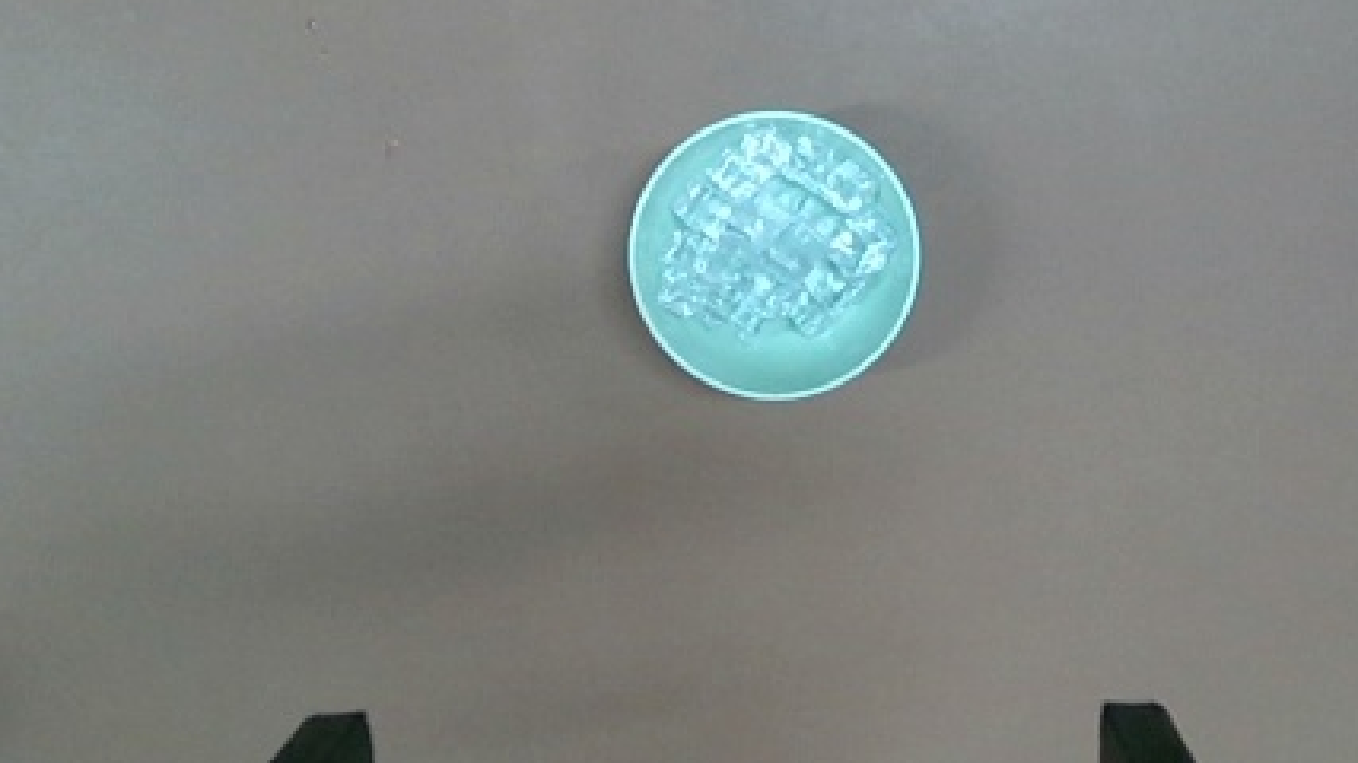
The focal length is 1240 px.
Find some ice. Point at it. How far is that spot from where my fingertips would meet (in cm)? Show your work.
Where the fingertips would meet: at (740, 729), depth ≈ 16.4 cm
Ice: at (771, 246), depth ≈ 59.0 cm
Forward = object depth - fingertip depth = 59.0 - 16.4 = 42.6 cm
Right of the fingertips ≈ -1.3 cm
Down from the fingertips ≈ -7.7 cm
Distance = sqrt(forward^2 + right^2 + down^2) = sqrt(42.6^2 + (-1.3)^2 + (-7.7)^2) = 43.3 cm
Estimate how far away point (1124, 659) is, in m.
0.65
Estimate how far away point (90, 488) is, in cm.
63.8
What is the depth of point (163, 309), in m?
0.62
